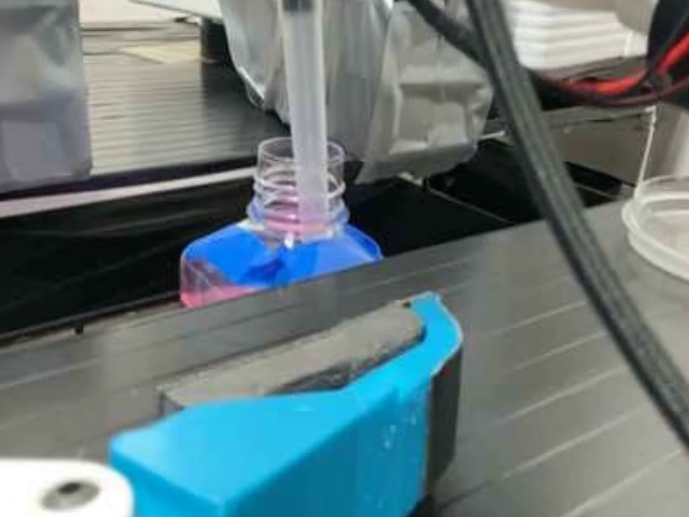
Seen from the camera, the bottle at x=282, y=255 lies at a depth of 28 cm.
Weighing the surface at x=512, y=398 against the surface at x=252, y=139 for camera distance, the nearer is the surface at x=512, y=398.
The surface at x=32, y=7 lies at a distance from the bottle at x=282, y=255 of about 14 cm.
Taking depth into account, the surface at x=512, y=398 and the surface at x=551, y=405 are 1 cm apart.
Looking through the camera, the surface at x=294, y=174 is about 29 cm away.
